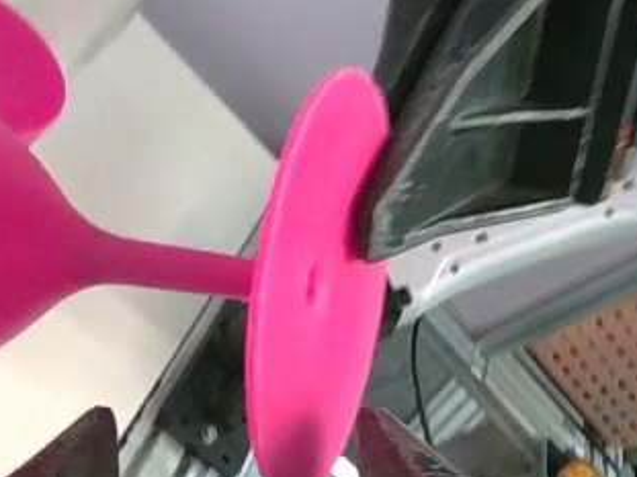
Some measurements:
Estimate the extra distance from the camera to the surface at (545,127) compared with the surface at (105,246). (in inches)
2.6

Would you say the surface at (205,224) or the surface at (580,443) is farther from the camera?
surface at (580,443)

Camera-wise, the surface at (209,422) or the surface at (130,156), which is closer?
surface at (209,422)

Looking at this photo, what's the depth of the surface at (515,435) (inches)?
34.2

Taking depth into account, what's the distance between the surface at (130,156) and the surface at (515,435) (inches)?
20.2

